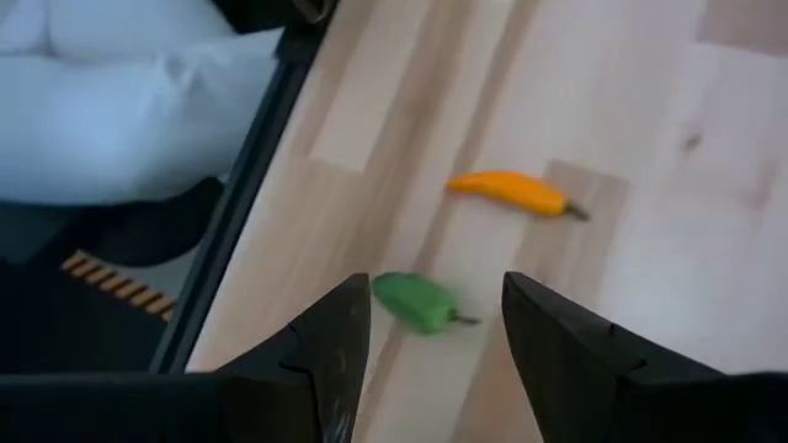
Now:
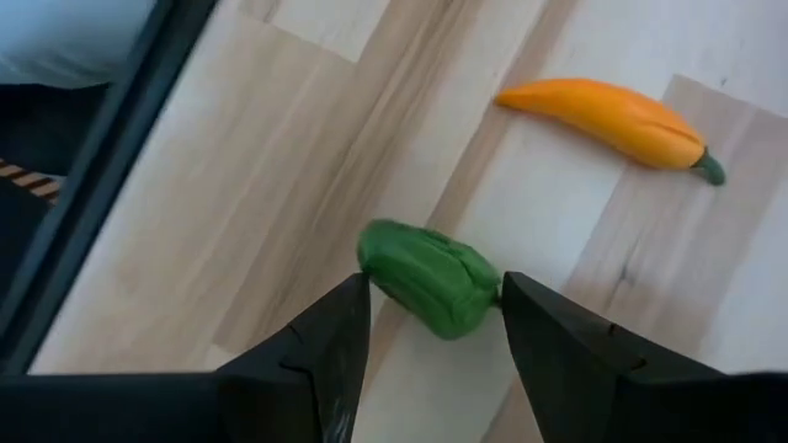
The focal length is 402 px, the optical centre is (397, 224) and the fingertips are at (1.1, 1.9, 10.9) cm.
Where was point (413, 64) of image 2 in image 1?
[395, 172]
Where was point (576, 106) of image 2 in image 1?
[493, 187]
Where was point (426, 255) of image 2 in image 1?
[412, 290]
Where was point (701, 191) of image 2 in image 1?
[576, 226]
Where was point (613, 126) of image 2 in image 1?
[512, 197]
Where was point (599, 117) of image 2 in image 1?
[503, 193]
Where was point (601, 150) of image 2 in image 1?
[513, 211]
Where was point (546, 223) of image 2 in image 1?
[485, 258]
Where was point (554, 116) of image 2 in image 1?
[482, 194]
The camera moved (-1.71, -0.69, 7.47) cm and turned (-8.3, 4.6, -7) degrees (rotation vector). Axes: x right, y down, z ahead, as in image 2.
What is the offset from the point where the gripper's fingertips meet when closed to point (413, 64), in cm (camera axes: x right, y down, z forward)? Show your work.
Match in image 1: (395, 172)
Lens distortion: small
Corrected for the turn = (395, 172) rotated by (8.3, -4.6, 7) degrees = (372, 109)
Shift in y = 109 - 64 = 45 px
Pixels from centre = 109 - 224 = -115 px
Depth = (focal length × move down - pixels from centre × move ahead) / shift = (402 × (-0.69) - (-115) × 7.47) / 45 = (-277.38 - (-859.05)) / 45 = 581.67 / 45 = 12.9 cm
Right of the camera = (x - centre x) × depth / focal length = (413 - 397) × 12.9 / 402 = 0.5 cm
Down from the camera = (y - centre y) × depth / focal length = (64 - 224) × 12.9 / 402 = -5.1 cm
From the fingertips = (right, down, depth) - fingertips = (0.5, -5.1, 12.9) - (1.1, 1.9, 10.9) = (-0.6, -7.0, 2.0) cm
Between the fingers? no
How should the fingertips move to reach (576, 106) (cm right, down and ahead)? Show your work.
Match in image 1: (493, 187)
Lens distortion: small
Corrected for the turn = (493, 187) rotated by (8.3, -4.6, 7) degrees = (469, 139)
Shift in x = 469 - 576 = -107 px
Pixels from centre = 469 - 397 = 72 px
Depth = (focal length × move right - pixels from centre × move ahead) / shift = (402 × (-1.71) - 72 × 7.47) / (-107) = (-687.42 - 537.84) / (-107) = -1225.26 / (-107) = 11.5 cm
Right of the camera = (x - centre x) × depth / focal length = (576 - 397) × 11.5 / 402 = 5.1 cm
Down from the camera = (y - centre y) × depth / focal length = (106 - 224) × 11.5 / 402 = -3.4 cm
From the fingertips = (right, down, depth) - fingertips = (5.1, -3.4, 11.5) - (1.1, 1.9, 10.9) = (4.0, -5.3, 0.6) cm
Between the fingers? no
